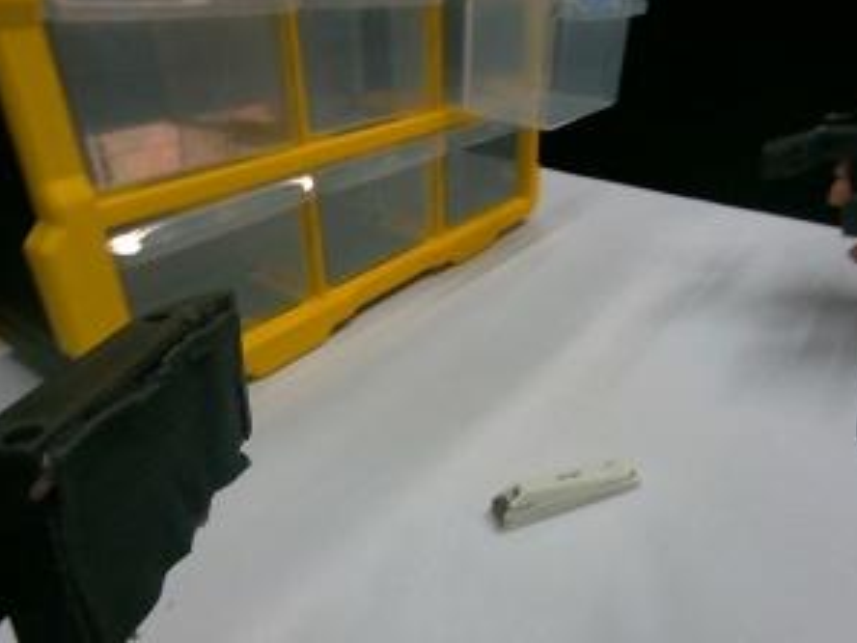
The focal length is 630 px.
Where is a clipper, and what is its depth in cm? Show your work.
Location: (566, 493)
Edge pixels: (491, 514), (633, 467)
Apparent span = sqrt((633 - 491)^2 + (514 - 467)^2) = 150 px
Physical span ≈ 7.0 cm
Distance from the camera = focal length * physical span / apparent span = 630 * 7.0 / 150 = 29.4 cm
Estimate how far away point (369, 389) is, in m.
0.355
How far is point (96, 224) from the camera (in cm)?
26.1
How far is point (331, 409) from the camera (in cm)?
33.9
